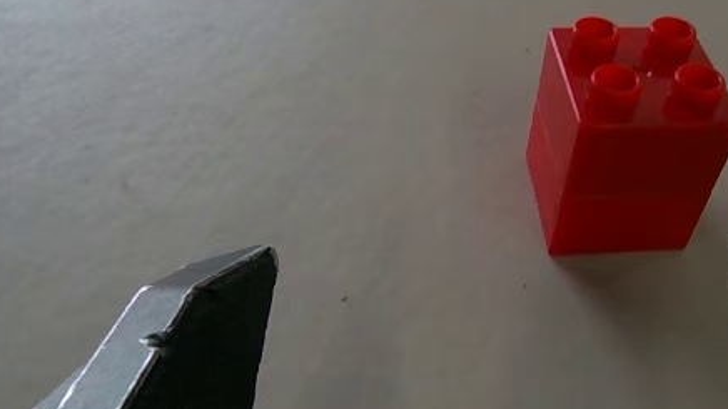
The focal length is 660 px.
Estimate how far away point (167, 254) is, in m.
0.134
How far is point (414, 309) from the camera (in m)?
0.131
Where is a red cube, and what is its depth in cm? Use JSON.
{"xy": [635, 129], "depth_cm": 12.1}
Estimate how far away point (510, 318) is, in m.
0.132
